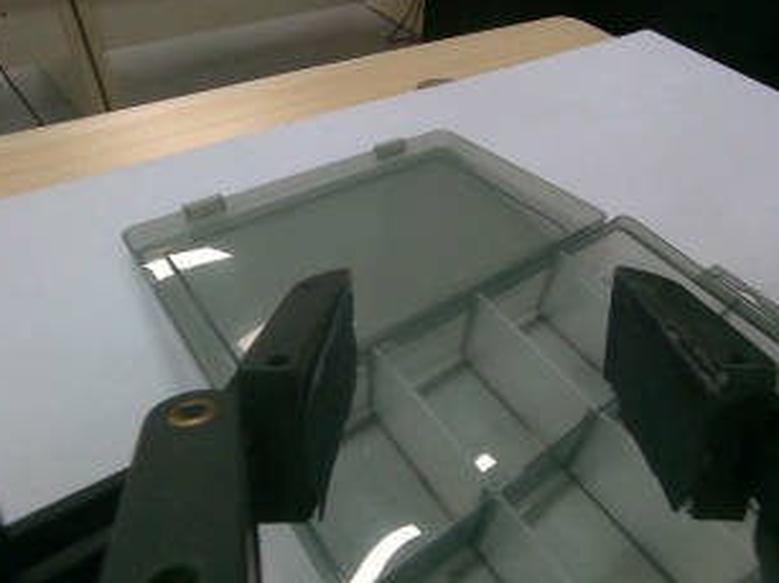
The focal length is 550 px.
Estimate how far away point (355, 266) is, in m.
0.28
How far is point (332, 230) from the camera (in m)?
0.29
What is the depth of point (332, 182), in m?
0.32
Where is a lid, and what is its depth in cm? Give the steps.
Pixel: (426, 215)
Endpoints: (168, 308), (560, 188)
Apparent size = sqrt((560 - 168)^2 + (308 - 188)^2) = 410 px
Physical size ≈ 23.2 cm
Depth = focal length * physical size / apparent size = 550 * 23.2 / 410 = 31.1 cm
